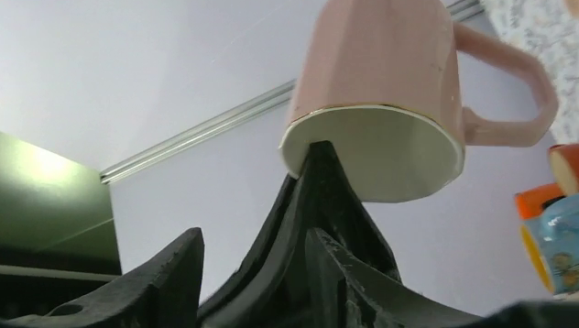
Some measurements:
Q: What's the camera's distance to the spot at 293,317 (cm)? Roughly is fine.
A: 16
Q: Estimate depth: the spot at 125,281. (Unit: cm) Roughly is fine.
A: 9
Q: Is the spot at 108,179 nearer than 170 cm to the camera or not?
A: yes
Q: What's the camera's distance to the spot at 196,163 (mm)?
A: 929
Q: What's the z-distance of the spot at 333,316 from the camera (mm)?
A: 102
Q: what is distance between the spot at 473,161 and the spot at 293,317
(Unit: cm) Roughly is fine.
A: 64
